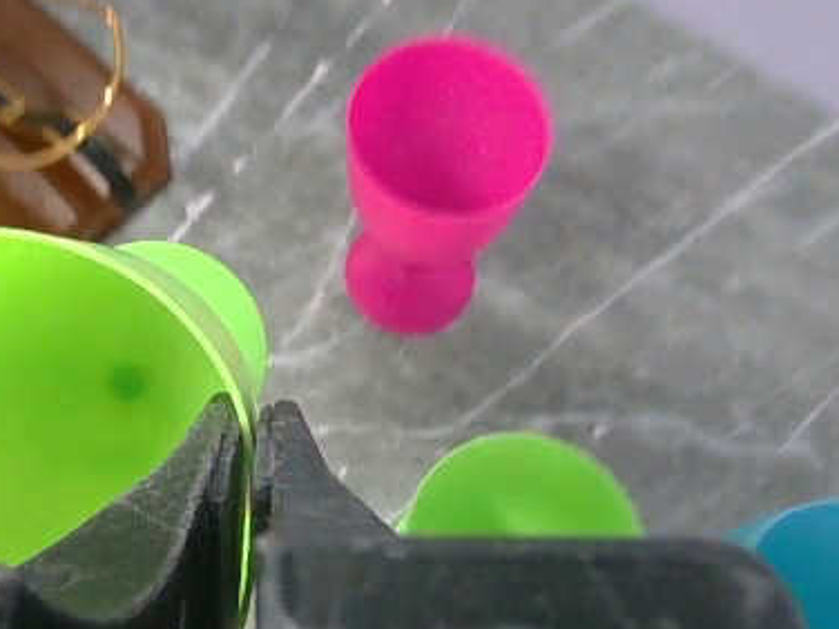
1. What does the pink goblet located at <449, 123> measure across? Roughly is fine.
7 centimeters
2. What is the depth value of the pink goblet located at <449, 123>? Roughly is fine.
40 centimeters
